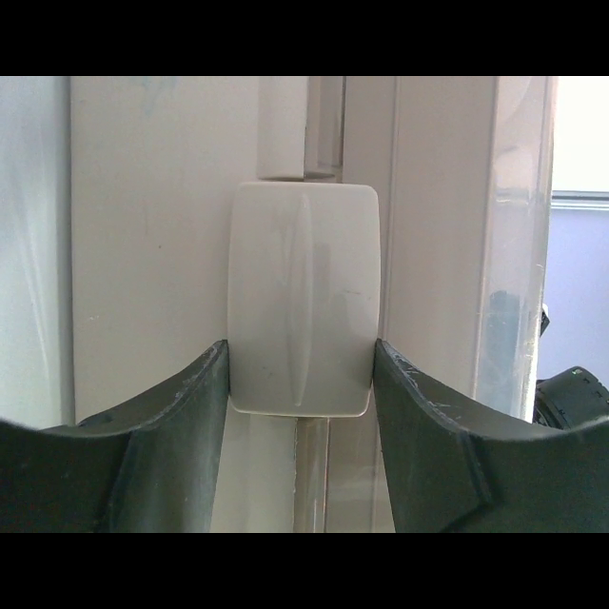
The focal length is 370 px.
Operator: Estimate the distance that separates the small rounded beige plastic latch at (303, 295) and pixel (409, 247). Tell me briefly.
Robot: About 52mm.
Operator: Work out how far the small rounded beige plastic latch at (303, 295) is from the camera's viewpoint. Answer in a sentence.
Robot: That's 135mm.
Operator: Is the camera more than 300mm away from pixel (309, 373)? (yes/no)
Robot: no
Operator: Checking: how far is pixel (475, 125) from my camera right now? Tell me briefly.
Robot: Depth: 148mm.
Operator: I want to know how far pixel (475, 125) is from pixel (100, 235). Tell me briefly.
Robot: Somewhere around 160mm.
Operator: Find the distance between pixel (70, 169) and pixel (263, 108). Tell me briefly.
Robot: Roughly 83mm.
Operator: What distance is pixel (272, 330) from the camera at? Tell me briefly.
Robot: Looks like 137mm.
